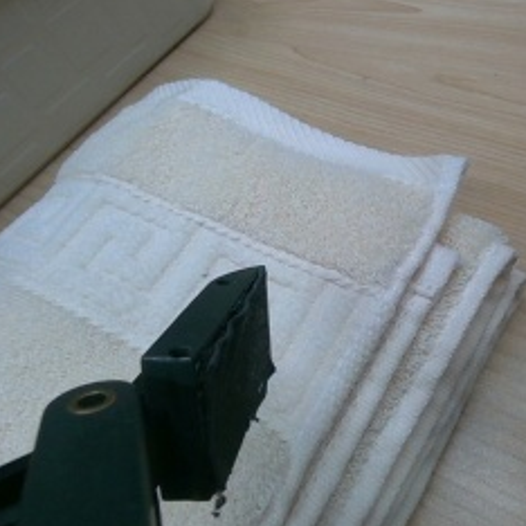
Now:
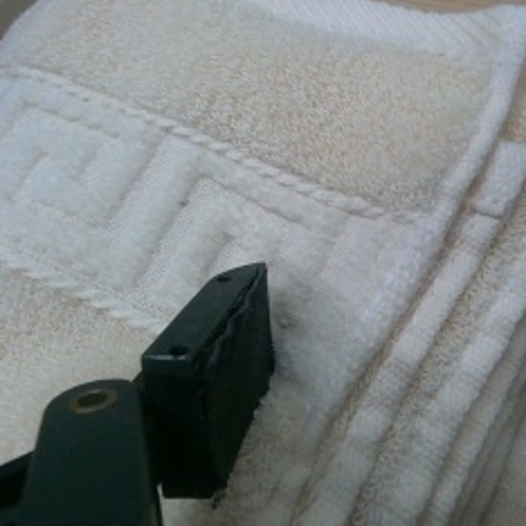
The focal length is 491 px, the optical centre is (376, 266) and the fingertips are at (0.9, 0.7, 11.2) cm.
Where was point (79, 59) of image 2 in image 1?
[145, 173]
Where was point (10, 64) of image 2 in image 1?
[94, 172]
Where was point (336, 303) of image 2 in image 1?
[315, 350]
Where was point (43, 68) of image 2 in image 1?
[120, 178]
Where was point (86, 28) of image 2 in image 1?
[151, 151]
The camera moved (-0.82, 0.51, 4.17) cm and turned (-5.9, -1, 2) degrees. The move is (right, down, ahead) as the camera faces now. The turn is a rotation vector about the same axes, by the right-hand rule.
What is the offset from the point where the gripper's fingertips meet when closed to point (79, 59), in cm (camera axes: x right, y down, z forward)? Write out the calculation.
In image 1: (145, 173)
Lens distortion: small
Corrected for the turn = (145, 173) rotated by (5.9, 1, -2) degrees = (146, 129)
Disparity in y = 129 - 59 = 70 px
Pixels from centre = 129 - 266 = -137 px
Depth = (focal length * move down - pixels from centre * move ahead) / disparity = (491 * 0.51 - (-137) * 4.17) / 70 = (250.41 - (-571.29)) / 70 = 821.7 / 70 = 11.7 cm
Right of the camera = (x - centre x) * depth / focal length = (79 - 376) * 11.7 / 491 = -7.1 cm
Down from the camera = (y - centre y) * depth / focal length = (59 - 266) * 11.7 / 491 = -4.9 cm
Offset = (right, down, depth) - fingertips = (-7.1, -4.9, 11.7) - (0.9, 0.7, 11.2) = (-8.0, -5.6, 0.5) cm
If I closed now, would that point be between the fingertips? no
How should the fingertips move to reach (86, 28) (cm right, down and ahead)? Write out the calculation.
In image 1: (151, 151)
Lens distortion: small
Corrected for the turn = (151, 151) rotated by (5.9, 1, -2) degrees = (150, 105)
Disparity in y = 105 - 28 = 77 px
Pixels from centre = 105 - 266 = -161 px
Depth = (focal length * move down - pixels from centre * move ahead) / disparity = (491 * 0.51 - (-161) * 4.17) / 77 = (250.41 - (-671.37)) / 77 = 921.78 / 77 = 12.0 cm
Right of the camera = (x - centre x) * depth / focal length = (86 - 376) * 12.0 / 491 = -7.1 cm
Down from the camera = (y - centre y) * depth / focal length = (28 - 266) * 12.0 / 491 = -5.8 cm
Offset = (right, down, depth) - fingertips = (-7.1, -5.8, 12.0) - (0.9, 0.7, 11.2) = (-8.0, -6.5, 0.8) cm
If I closed now, would that point be between the fingertips? no
